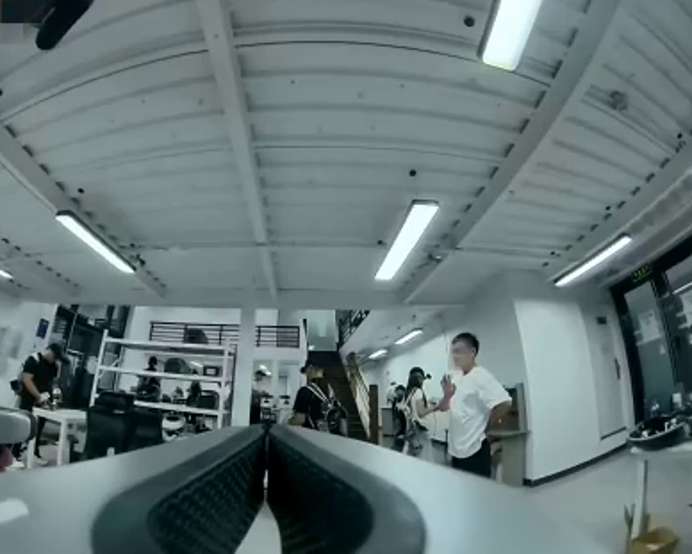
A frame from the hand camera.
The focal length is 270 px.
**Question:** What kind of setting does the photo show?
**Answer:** It shows an indoor workshop or office space with several people in it.

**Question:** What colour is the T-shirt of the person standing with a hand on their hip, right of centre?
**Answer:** White

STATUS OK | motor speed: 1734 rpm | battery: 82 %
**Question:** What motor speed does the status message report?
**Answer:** 1734 rpm

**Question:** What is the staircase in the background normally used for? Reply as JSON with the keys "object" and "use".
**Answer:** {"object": "staircase", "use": "walking up or down between floors"}

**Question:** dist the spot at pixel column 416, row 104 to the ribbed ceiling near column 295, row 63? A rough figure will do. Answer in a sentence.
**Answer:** The estimated distance from the ribbed ceiling near column 295, row 63 to the spot at pixel column 416, row 104 is 1.0 m.

